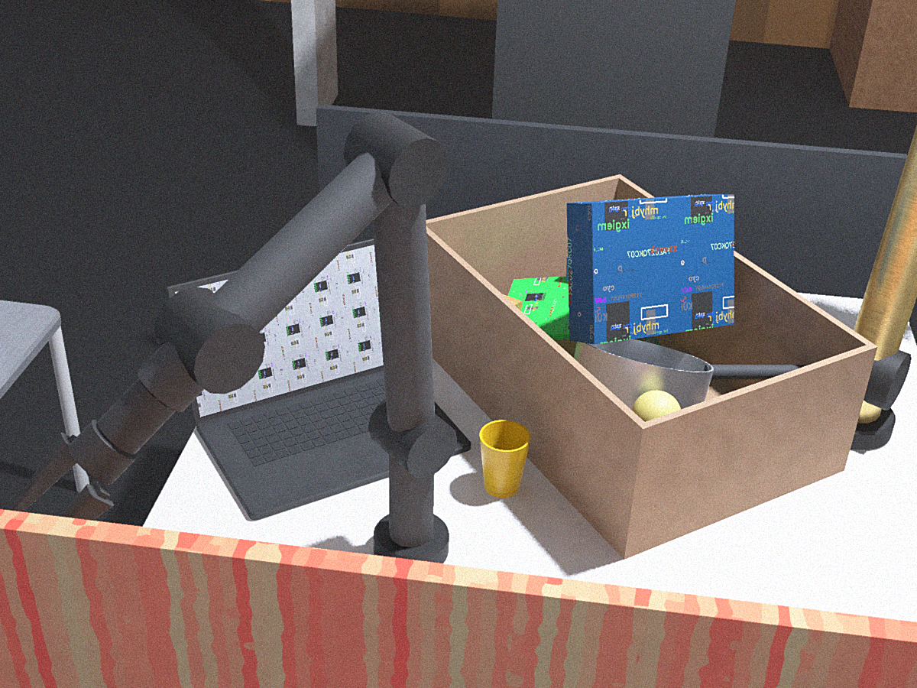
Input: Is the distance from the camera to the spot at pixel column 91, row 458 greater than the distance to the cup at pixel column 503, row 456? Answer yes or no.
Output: No.
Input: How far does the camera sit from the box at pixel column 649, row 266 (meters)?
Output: 1.72
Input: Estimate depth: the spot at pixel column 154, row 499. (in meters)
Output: 2.64
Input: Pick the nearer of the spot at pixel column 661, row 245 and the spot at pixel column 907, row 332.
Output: spot at pixel column 661, row 245
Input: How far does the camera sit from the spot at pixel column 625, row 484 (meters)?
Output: 1.55
